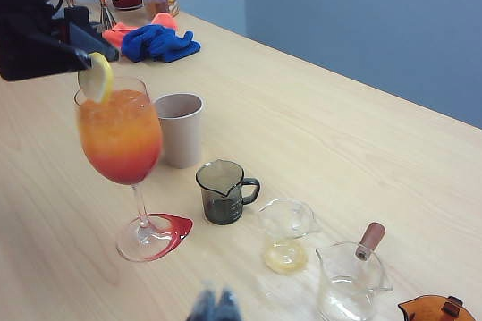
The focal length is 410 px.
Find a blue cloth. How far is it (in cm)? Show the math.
Pixel: (155, 41)
Opposite edges: (122, 43), (198, 43)
Apparent span = 198 − 122 = 76 px
Real span ≈ 16.9 cm
Depth = focal length × real span / apparent span = 410 × 16.9 / 76 = 91.2 cm
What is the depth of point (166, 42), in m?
0.902
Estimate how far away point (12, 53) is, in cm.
37.3
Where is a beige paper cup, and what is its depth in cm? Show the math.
Pixel: (178, 109)
Opposite edges: (178, 93), (178, 167)
Apparent span = 167 − 93 = 74 px
Real span ≈ 11.1 cm
Depth = focal length × real span / apparent span = 410 × 11.1 / 74 = 61.5 cm
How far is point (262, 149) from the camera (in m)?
0.643
